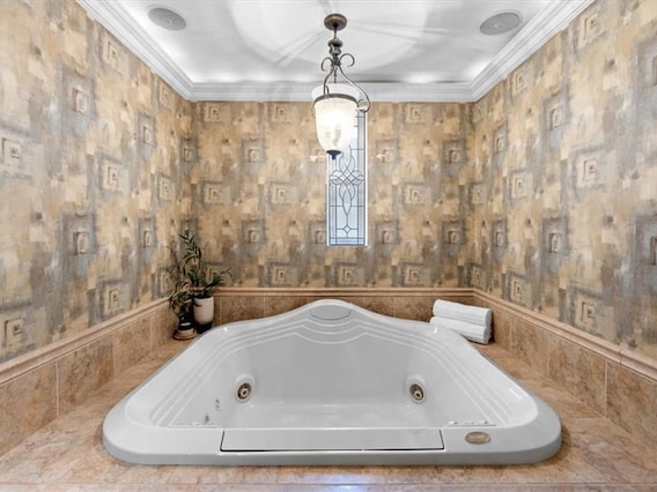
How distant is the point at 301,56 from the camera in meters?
2.00

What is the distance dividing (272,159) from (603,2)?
1954mm

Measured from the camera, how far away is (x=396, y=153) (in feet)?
8.12

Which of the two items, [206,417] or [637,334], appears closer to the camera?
[637,334]

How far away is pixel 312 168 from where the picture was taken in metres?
2.45

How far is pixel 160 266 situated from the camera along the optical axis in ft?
6.79

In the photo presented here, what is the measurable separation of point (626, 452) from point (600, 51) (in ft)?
4.97

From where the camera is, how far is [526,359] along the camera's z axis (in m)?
1.79

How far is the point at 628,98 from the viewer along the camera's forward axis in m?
1.19

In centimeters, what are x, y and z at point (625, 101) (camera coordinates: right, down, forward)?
(111, -55, 121)

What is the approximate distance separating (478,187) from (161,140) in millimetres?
2270

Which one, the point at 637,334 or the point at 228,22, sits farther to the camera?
the point at 228,22

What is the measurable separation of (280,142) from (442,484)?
2246 mm

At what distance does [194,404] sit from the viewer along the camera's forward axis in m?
1.58

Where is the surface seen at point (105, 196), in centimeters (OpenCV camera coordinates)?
(-111, -25, 155)

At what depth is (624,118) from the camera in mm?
1210

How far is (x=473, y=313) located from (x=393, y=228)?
829mm

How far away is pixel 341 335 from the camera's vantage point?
224 cm

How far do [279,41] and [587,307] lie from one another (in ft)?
6.83

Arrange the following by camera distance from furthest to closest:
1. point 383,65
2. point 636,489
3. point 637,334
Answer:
point 383,65 → point 637,334 → point 636,489

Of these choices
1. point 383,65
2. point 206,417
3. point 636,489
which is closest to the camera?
point 636,489

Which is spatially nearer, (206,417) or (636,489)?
(636,489)

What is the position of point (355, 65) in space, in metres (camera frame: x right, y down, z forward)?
(0.18, -1.22, 2.14)
